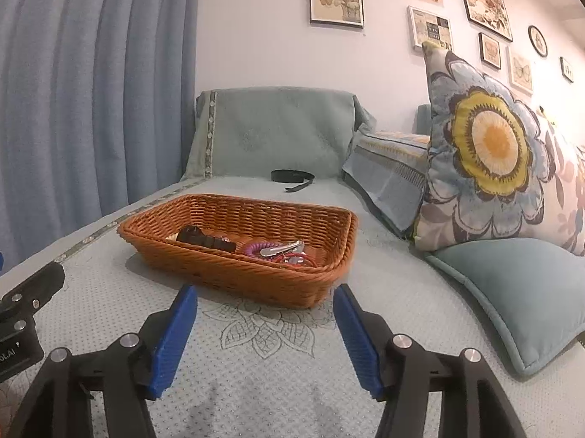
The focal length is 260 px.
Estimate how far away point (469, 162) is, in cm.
29.9
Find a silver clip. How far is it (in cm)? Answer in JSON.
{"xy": [281, 249], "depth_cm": 31.9}
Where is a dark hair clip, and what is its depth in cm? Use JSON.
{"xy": [205, 241], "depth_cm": 27.4}
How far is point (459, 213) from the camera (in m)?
0.32
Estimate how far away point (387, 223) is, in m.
0.56
